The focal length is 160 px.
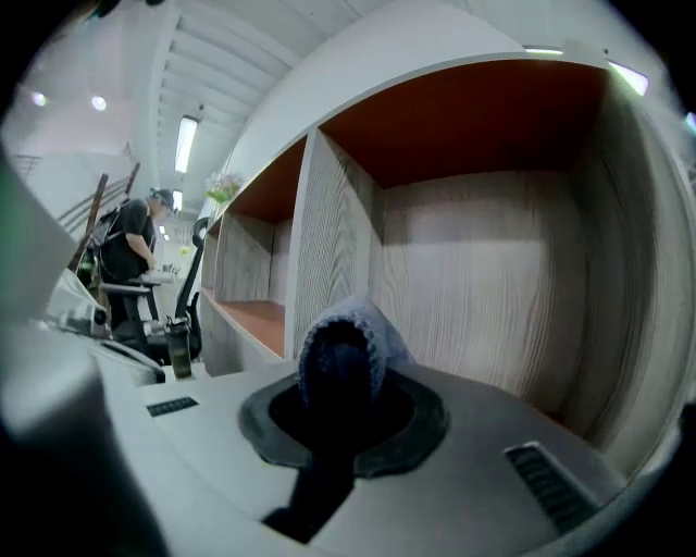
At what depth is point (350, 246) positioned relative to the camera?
16.0cm

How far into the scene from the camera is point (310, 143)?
11.8 cm

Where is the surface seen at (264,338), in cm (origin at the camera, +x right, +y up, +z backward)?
(-8.7, -6.7, -15.1)

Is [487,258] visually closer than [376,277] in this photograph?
Yes

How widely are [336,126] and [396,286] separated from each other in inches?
7.25

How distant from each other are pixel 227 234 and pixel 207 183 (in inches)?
11.75

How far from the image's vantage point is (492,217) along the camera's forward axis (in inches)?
5.51

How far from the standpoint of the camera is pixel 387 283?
0.686 ft

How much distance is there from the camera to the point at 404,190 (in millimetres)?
204

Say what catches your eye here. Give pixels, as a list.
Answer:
- blue cloth (342,349)

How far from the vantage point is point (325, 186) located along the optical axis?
12.9 centimetres

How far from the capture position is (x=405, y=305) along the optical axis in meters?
0.193

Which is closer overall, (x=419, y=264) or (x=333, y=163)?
(x=333, y=163)

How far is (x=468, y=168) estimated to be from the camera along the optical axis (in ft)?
0.471

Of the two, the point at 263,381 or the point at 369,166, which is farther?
the point at 369,166

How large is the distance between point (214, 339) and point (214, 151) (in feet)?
6.948

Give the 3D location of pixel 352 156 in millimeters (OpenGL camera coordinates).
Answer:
(4, 128, -156)

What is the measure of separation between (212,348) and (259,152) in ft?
2.755
